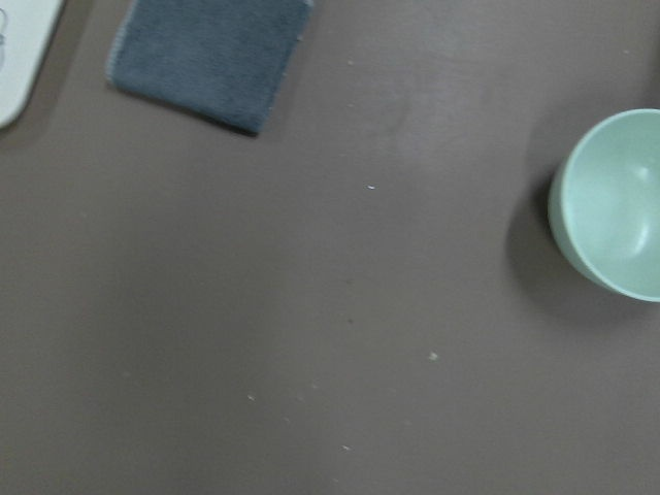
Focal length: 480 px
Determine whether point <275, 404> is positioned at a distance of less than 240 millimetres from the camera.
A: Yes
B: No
B
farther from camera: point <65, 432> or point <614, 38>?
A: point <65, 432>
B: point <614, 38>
B
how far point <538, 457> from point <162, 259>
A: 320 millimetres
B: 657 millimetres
A
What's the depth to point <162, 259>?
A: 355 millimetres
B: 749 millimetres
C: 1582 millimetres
A
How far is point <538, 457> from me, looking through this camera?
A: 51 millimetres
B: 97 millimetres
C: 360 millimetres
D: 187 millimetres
C
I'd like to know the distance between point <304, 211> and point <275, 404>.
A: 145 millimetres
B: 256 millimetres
A
